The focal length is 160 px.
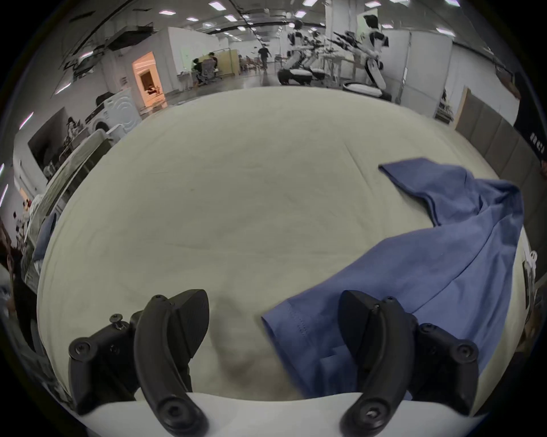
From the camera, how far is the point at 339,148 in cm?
22.2

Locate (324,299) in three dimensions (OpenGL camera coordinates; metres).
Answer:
(0.035, -0.055, -0.100)

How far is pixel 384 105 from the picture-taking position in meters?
0.457

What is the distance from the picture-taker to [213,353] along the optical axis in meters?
0.084

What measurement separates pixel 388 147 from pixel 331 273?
0.266 m

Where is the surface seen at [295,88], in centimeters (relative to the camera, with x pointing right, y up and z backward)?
(9.4, 57.3, -54.9)

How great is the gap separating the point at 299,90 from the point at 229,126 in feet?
1.444

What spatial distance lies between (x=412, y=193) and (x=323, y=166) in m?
0.125

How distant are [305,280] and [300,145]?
0.194 m

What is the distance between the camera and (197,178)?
195 mm

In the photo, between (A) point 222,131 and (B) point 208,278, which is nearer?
(B) point 208,278

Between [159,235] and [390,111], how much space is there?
734 mm

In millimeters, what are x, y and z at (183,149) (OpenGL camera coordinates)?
(-168, 130, -253)

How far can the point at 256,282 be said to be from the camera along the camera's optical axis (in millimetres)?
116

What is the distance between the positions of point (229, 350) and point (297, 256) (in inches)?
3.51

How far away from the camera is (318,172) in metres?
0.186

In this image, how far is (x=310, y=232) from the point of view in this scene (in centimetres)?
13.9

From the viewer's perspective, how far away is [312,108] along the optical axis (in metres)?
0.346

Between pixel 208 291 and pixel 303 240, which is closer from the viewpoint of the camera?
pixel 208 291

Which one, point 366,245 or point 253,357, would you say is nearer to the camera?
point 253,357

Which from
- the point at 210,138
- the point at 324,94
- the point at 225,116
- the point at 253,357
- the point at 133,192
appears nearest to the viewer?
the point at 253,357

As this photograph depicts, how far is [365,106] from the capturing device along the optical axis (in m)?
0.394

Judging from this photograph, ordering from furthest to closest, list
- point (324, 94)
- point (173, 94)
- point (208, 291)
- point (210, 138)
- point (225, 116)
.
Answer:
point (173, 94) → point (324, 94) → point (225, 116) → point (210, 138) → point (208, 291)
